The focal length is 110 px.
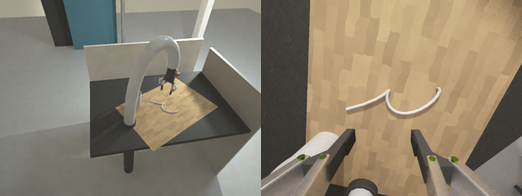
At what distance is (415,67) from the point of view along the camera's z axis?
0.23 metres

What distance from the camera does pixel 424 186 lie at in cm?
31.8

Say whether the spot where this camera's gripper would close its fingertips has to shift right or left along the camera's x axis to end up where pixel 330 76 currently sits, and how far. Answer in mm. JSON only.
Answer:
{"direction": "left", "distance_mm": 123}

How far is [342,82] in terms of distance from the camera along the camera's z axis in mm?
240

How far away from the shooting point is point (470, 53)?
8.51 inches

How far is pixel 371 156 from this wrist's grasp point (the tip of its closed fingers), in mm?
213

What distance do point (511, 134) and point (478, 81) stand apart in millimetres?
165

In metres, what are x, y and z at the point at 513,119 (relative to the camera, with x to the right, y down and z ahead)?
(0.281, 0.048, 0.253)

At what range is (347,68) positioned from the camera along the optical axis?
231 millimetres

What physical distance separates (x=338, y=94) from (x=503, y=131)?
1.307 ft

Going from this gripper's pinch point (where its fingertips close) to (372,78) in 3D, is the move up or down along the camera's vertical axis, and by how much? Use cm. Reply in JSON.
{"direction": "up", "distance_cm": 8.3}

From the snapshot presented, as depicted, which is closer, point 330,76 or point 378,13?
point 378,13

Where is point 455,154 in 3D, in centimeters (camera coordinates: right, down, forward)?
(16.7, 14.6, 28.4)

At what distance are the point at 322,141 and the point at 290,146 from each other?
13.0 centimetres

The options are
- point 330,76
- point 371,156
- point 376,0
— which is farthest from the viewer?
point 371,156

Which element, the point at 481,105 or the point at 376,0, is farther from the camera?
the point at 481,105

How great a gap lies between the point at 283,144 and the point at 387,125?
0.29 meters

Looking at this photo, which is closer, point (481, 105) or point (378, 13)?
point (378, 13)

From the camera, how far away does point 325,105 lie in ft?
0.84

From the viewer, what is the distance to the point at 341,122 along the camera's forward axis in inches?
10.51

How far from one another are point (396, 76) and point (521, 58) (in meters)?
0.25

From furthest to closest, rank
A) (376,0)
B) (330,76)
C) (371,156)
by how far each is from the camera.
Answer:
(371,156)
(330,76)
(376,0)

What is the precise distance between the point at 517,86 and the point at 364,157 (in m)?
0.39

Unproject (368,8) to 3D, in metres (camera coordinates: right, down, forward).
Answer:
(-0.042, -0.162, 0.200)

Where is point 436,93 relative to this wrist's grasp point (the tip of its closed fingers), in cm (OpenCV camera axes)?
(10.7, -4.9, 11.7)

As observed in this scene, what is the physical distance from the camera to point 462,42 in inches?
8.31

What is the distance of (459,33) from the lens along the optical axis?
0.21m
